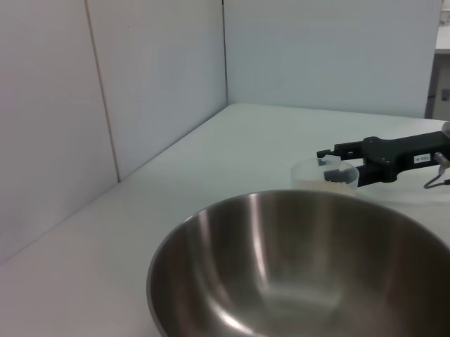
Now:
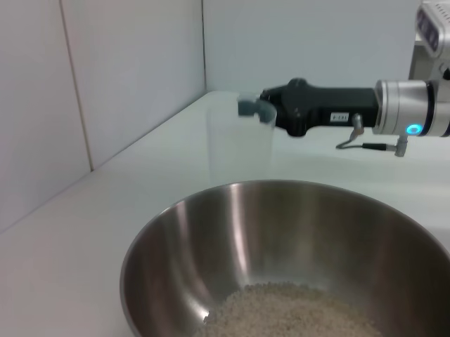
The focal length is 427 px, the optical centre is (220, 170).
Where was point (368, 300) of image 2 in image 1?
[383, 306]
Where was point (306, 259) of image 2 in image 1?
[323, 267]
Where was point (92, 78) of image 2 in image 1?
[120, 94]
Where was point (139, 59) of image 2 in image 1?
[163, 75]
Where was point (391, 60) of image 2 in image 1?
[409, 73]
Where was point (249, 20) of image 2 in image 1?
[269, 35]
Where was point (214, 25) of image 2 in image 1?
[235, 41]
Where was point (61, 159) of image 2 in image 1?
[91, 170]
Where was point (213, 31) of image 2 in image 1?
[234, 47]
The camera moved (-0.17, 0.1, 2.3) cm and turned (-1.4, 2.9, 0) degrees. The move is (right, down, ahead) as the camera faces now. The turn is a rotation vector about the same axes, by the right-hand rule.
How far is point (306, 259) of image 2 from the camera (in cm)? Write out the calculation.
Same point in image 1: (323, 267)
Lens distortion: small
With the camera's turn undone = (323, 267) rotated by (1.4, -2.9, 0) degrees = (300, 255)
Parallax in x = 300 − 306 = -6 px, too small to triangulate
Depth by eye ≈ 39.1 cm
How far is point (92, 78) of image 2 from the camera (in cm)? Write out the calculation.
Same point in image 1: (120, 94)
Lens distortion: small
With the camera's turn undone = (120, 94) rotated by (1.4, -2.9, 0) degrees = (96, 82)
Parallax in x = 96 − 92 = 4 px, too small to triangulate
Depth by eye ≈ 56.3 cm
